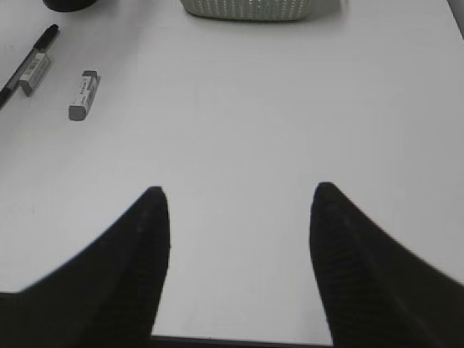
**Question:** To remove the black pen at (43,43) from the shot by discarding one half, left or right, which half goes?
a) right
b) left
**Answer:** b

**Question:** Assuming x increases rightward, does the black pen at (43,43) have a larger x-coordinate than the image's centre pixel?
a) yes
b) no
**Answer:** b

